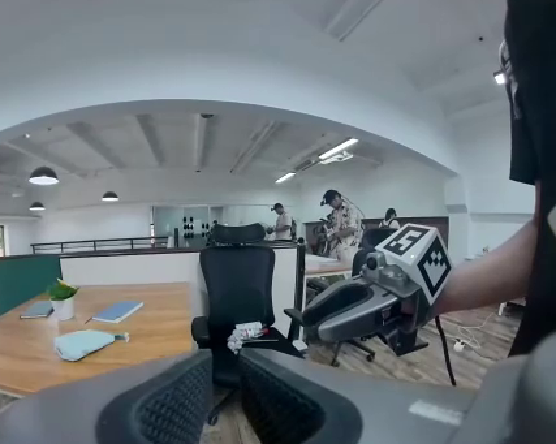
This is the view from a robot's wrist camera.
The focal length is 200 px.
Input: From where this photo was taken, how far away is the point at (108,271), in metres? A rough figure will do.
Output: It's about 1.0 m away.
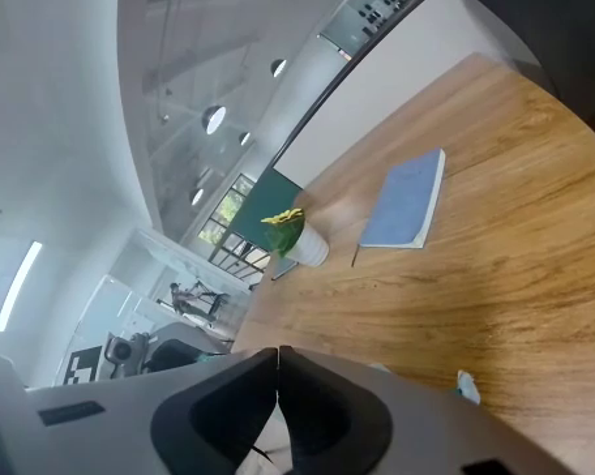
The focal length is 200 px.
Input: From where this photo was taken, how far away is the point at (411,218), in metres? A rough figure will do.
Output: It's about 0.3 m away.
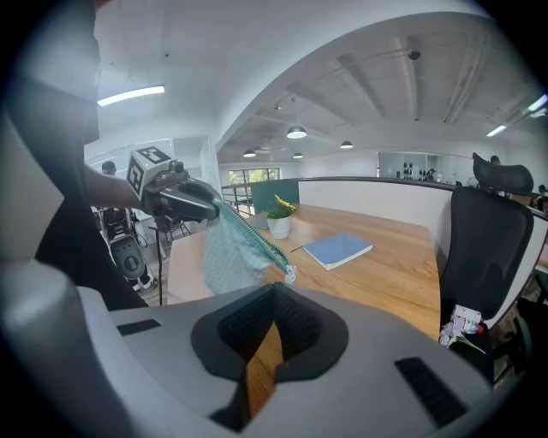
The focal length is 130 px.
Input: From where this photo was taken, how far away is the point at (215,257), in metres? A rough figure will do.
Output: It's about 0.2 m away.
